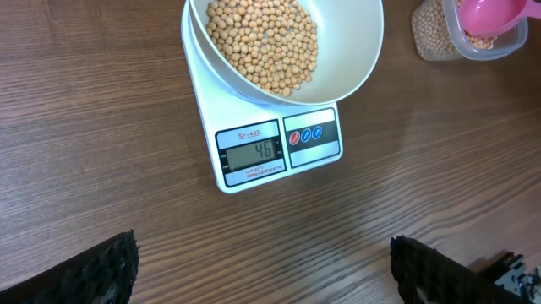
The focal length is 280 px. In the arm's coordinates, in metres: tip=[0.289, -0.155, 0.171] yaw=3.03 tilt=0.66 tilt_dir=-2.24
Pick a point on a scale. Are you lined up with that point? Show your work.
Scale: at (271, 140)
Spot straight below the gripper: (198, 202)
Error right in the picture ≈ 0.069 m
Error up in the picture ≈ 0.062 m
Picture right, in the arm's axes = (cos(yaw), sin(yaw)) = (cos(3.03), sin(3.03)) = (-0.994, 0.111)
Picture up, in the arm's axes = (-sin(yaw), cos(yaw)) = (-0.111, -0.994)
Move = error right * picture right + error up * picture up = 0.069 * (-0.994, 0.111) + 0.062 * (-0.111, -0.994) = (-0.075, -0.054) m
New position = tip + move = (0.289, -0.155) + (-0.075, -0.054) = (0.214, -0.209) m
Distance to move = sqrt((-0.075)^2 + (-0.054)^2) = 0.092 m
Lined up (within 0.02 m)? 0.092 >= 0.02, so no
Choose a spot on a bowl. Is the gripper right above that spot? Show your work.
Bowl: at (348, 19)
Spot straight below the gripper: (198, 202)
Error right in the picture ≈ 0.125 m
Error up in the picture ≈ 0.175 m
Picture right, in the arm's axes = (cos(yaw), sin(yaw)) = (cos(3.03), sin(3.03)) = (-0.994, 0.111)
Picture up, in the arm's axes = (-sin(yaw), cos(yaw)) = (-0.111, -0.994)
Move = error right * picture right + error up * picture up = 0.125 * (-0.994, 0.111) + 0.175 * (-0.111, -0.994) = (-0.144, -0.160) m
New position = tip + move = (0.289, -0.155) + (-0.144, -0.160) = (0.145, -0.315) m
Distance to move = sqrt((-0.144)^2 + (-0.160)^2) = 0.215 m
Lined up (within 0.02 m)? 0.215 >= 0.02, so no
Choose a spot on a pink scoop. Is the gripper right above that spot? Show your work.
Pink scoop: at (489, 16)
Spot straight below the gripper: (198, 202)
Error right in the picture ≈ 0.361 m
Error up in the picture ≈ 0.241 m
Picture right, in the arm's axes = (cos(yaw), sin(yaw)) = (cos(3.03), sin(3.03)) = (-0.994, 0.111)
Picture up, in the arm's axes = (-sin(yaw), cos(yaw)) = (-0.111, -0.994)
Move = error right * picture right + error up * picture up = 0.361 * (-0.994, 0.111) + 0.241 * (-0.111, -0.994) = (-0.386, -0.199) m
New position = tip + move = (0.289, -0.155) + (-0.386, -0.199) = (-0.097, -0.354) m
Distance to move = sqrt((-0.386)^2 + (-0.199)^2) = 0.434 m
Lined up (within 0.02 m)? 0.434 >= 0.02, so no
